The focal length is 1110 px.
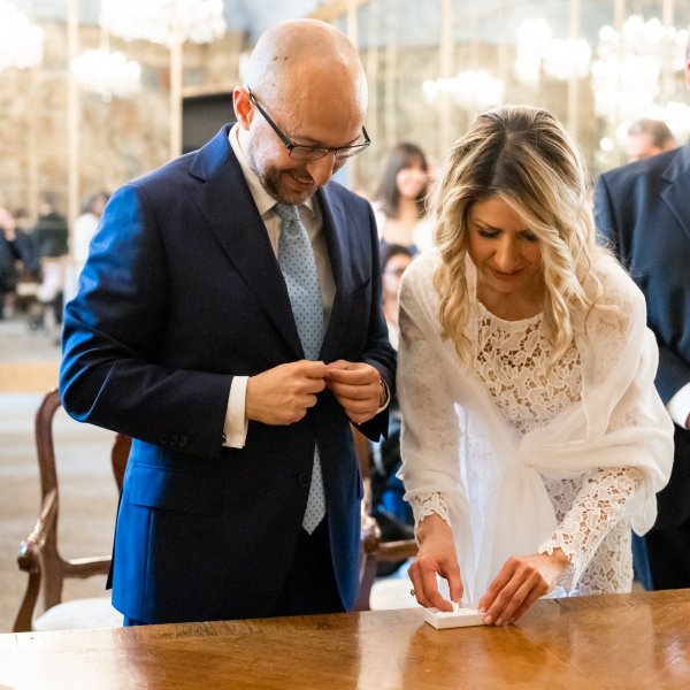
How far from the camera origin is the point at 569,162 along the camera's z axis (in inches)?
82.8

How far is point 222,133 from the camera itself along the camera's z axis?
220cm

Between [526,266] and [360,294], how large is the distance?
333 millimetres

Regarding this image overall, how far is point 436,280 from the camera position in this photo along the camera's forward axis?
2227mm

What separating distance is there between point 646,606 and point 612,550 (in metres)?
0.22

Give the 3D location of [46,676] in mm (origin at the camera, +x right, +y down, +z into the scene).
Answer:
(-443, 492, 1654)

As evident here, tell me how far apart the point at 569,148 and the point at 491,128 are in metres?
0.15

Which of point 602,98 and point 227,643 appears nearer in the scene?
point 227,643

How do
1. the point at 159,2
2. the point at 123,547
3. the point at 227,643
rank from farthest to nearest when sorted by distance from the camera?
the point at 159,2 → the point at 123,547 → the point at 227,643

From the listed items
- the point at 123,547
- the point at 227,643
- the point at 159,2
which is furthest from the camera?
the point at 159,2

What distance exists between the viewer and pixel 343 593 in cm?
220

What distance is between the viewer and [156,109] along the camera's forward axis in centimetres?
1249

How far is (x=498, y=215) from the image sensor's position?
2066 mm

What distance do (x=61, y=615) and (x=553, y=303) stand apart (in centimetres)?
171

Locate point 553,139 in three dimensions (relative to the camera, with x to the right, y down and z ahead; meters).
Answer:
(0.39, -0.39, 2.11)

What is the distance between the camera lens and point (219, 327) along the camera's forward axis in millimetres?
2041

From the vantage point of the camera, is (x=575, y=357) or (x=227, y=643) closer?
(x=227, y=643)

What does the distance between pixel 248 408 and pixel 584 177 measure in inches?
31.3

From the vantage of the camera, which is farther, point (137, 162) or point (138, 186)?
point (137, 162)

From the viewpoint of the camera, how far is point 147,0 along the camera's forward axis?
11.3 m

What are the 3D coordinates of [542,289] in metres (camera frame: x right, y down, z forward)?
(0.40, -0.11, 2.26)

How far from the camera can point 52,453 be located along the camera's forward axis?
3.18 meters

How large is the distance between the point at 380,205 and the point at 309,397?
5269 millimetres
